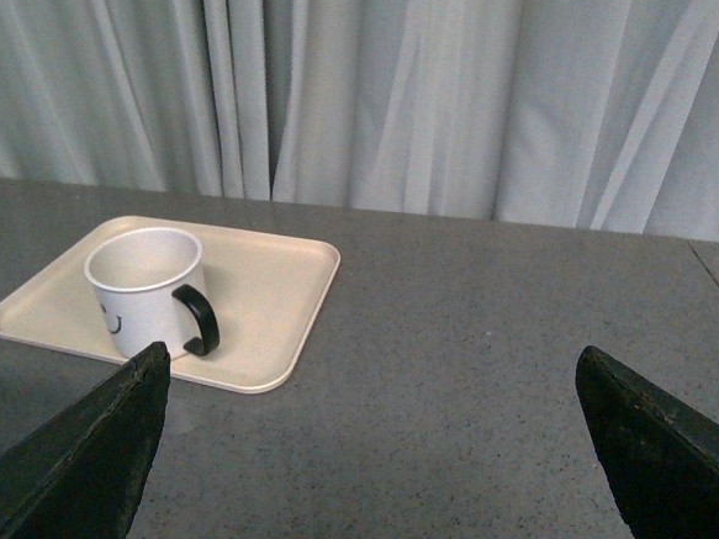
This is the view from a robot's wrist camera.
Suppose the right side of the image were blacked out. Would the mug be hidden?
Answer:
no
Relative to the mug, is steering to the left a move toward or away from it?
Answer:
toward
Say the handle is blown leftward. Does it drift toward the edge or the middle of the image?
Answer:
the edge
